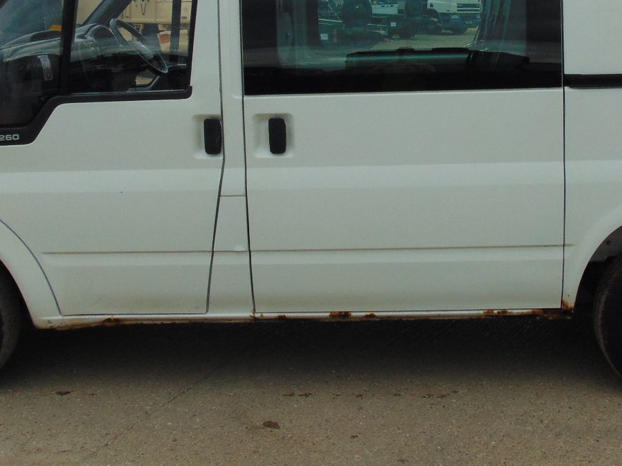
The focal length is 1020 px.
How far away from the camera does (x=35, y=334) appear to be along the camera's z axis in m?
5.62

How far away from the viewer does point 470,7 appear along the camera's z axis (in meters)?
4.08

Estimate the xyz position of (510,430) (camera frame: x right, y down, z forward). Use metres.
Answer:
(0.81, 0.80, 4.19)

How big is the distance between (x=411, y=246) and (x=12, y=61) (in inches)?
72.5

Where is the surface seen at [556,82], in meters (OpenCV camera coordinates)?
(1.00, -0.61, 4.07)

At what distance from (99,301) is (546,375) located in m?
2.05

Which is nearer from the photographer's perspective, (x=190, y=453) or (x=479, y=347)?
(x=190, y=453)

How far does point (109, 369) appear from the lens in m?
5.05

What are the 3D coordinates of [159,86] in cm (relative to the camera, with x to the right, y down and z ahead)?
(-63, -61, 423)

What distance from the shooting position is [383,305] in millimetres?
4425

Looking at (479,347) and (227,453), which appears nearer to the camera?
(227,453)

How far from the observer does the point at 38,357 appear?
5.24 m

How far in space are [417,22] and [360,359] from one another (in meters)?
1.78

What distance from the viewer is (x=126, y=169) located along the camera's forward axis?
14.0ft

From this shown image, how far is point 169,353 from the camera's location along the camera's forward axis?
17.2 feet

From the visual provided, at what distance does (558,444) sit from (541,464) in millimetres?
197

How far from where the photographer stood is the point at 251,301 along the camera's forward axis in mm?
4440

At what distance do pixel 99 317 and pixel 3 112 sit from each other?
3.20 ft

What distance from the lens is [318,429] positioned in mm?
4284

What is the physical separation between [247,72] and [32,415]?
1753 millimetres

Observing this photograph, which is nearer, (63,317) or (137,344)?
(63,317)
